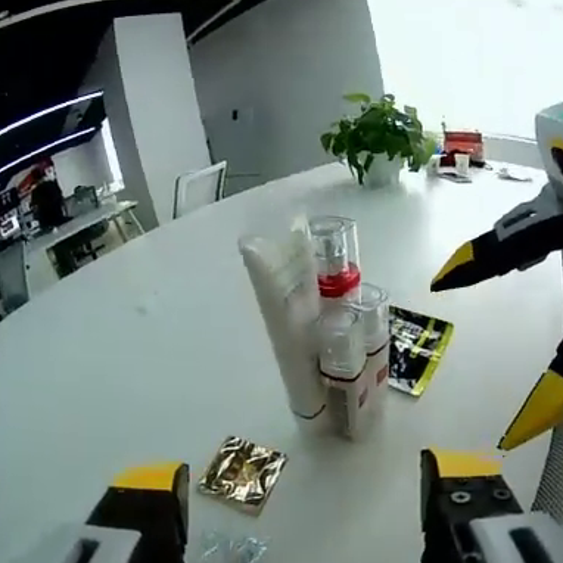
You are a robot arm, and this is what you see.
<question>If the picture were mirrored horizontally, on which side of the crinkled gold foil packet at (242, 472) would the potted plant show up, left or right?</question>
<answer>left</answer>
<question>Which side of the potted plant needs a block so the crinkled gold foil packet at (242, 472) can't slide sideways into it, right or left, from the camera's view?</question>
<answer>left</answer>
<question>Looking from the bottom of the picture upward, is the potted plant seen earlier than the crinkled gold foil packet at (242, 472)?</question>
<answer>no</answer>
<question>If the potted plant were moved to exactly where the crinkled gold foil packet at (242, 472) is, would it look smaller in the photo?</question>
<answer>no</answer>
